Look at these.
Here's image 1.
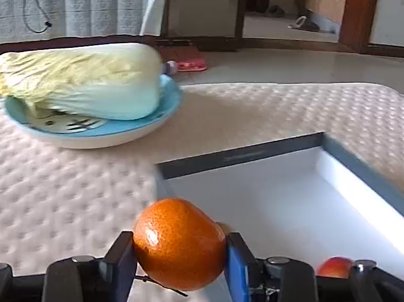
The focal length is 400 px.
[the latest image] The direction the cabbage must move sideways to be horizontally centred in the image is right.
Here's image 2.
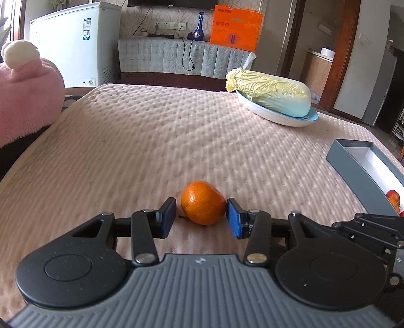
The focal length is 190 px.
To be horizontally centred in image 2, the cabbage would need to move left.
